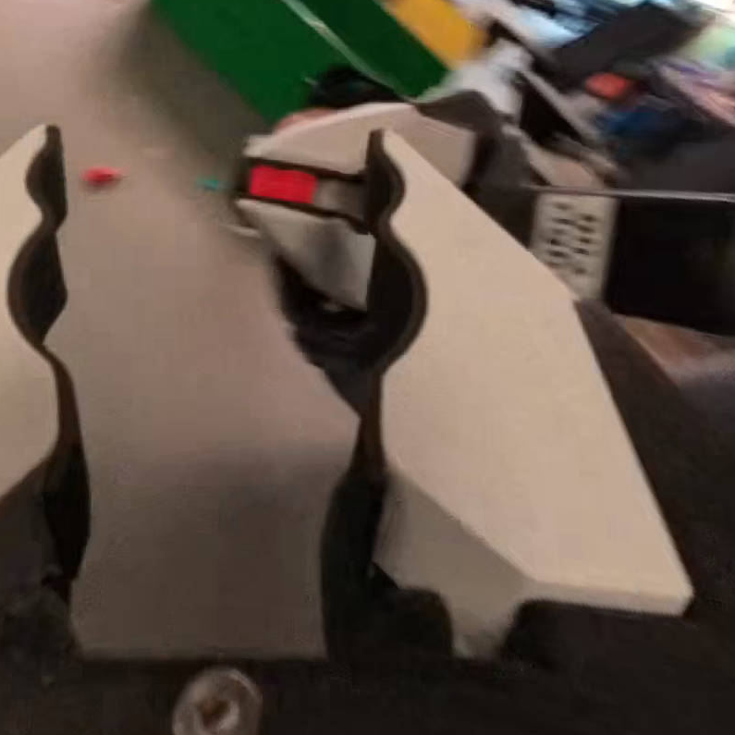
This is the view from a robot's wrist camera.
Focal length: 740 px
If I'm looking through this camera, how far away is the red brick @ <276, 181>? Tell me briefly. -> The z-distance from the camera to the red brick @ <276, 181> is 183 mm.
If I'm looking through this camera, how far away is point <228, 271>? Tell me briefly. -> The z-distance from the camera to point <228, 271> is 481 mm.
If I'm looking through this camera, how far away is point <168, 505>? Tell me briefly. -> The z-distance from the camera to point <168, 505> is 349 mm.
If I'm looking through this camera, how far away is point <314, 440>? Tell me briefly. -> The z-distance from the camera to point <314, 440> is 449 mm.
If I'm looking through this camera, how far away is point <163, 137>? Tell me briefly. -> The z-distance from the camera to point <163, 137> is 521 mm.
